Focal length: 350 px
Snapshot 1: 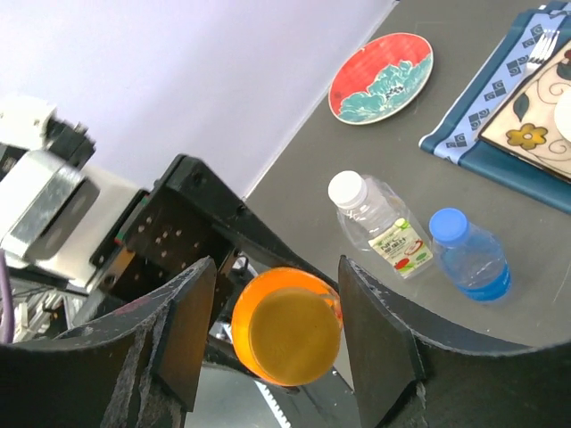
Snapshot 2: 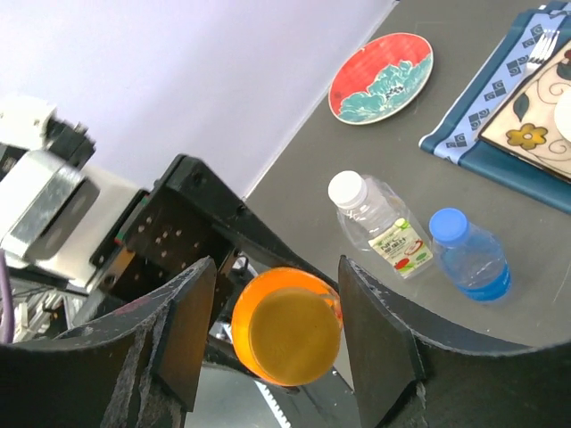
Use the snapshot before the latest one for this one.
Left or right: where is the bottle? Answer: right
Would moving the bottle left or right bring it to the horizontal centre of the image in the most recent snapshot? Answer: left
